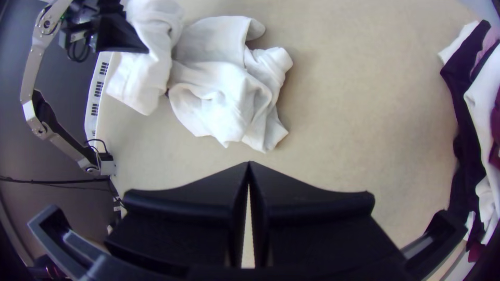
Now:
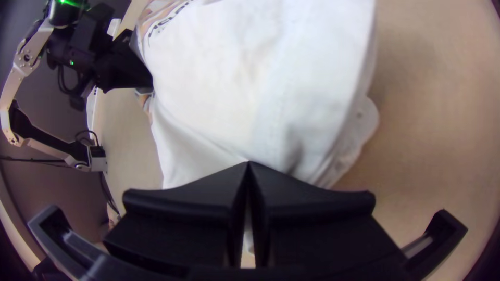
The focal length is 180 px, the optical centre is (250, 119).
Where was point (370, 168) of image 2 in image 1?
[314, 92]
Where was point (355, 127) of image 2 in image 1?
[301, 74]
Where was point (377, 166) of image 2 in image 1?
[318, 90]
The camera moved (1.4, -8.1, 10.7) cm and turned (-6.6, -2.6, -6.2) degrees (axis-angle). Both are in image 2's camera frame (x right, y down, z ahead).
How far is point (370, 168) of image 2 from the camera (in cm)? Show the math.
Match in image 1: (314, 92)
Lens distortion: too large to triangulate
Depth ≈ 9.8 cm
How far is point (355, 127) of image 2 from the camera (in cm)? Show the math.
Match in image 1: (301, 74)
Lens distortion: too large to triangulate
Depth ≈ 10.6 cm
